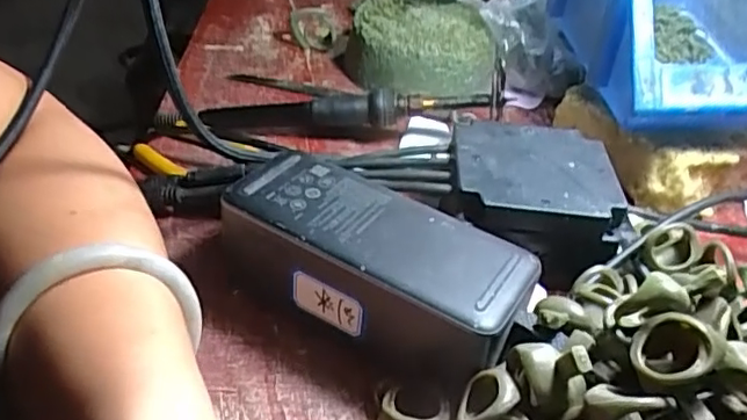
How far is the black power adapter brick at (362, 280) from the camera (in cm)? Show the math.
Edges: (222, 196), (514, 324)
Real size ≈ 13.6 cm
Size in the image = √((514 - 222)² + (324 - 196)²) = 319 px
Focal length ≈ 670 px
Distance from the camera = focal length · real size / size in the image = 670 · 13.6 / 319 = 28.6 cm
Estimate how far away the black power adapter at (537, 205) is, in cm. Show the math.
Edges: (446, 205), (627, 205)
Real size ≈ 9.1 cm
Size in the image = 627 - 446 = 181 px
Distance from the camera = focal length · real size / size in the image = 670 · 9.1 / 181 = 33.7 cm
